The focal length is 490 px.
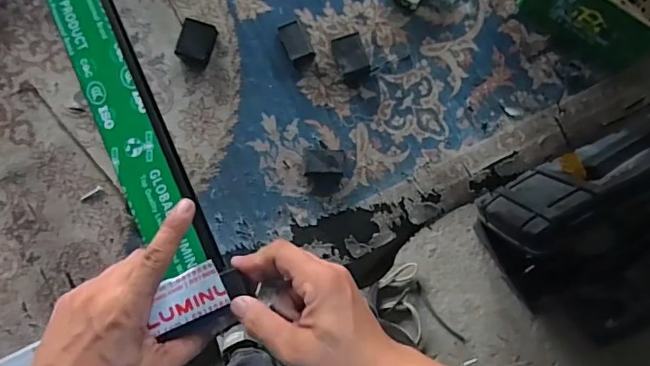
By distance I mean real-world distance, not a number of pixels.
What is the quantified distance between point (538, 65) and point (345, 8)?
0.751 feet

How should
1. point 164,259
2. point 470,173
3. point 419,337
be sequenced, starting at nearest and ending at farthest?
point 164,259
point 470,173
point 419,337

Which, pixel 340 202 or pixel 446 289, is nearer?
pixel 340 202

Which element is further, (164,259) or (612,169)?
(612,169)

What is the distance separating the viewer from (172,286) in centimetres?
37.3

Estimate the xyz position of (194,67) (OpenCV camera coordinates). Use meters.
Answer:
(-0.144, -0.130, 0.546)

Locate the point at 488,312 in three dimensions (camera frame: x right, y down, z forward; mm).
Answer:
(433, 341, 1281)

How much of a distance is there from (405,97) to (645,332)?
120.8 cm

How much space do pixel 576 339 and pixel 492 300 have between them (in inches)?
9.84

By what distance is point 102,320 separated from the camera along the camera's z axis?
337 mm

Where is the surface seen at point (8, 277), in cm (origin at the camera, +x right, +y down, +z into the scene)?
(-33.1, 9.8, 53.5)

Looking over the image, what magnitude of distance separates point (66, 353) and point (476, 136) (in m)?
0.424

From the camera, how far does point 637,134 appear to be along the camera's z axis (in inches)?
37.78

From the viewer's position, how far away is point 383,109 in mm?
539

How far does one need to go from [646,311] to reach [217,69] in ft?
4.359

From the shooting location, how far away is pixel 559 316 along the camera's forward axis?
1265mm

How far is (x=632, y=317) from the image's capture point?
128.7cm

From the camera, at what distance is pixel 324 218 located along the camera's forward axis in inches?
20.89

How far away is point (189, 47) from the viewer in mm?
524

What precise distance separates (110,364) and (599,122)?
0.528 m

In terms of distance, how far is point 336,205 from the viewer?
20.87 inches

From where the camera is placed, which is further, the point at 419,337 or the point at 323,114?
the point at 419,337

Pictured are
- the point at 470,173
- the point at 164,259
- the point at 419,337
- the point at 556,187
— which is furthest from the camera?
the point at 419,337
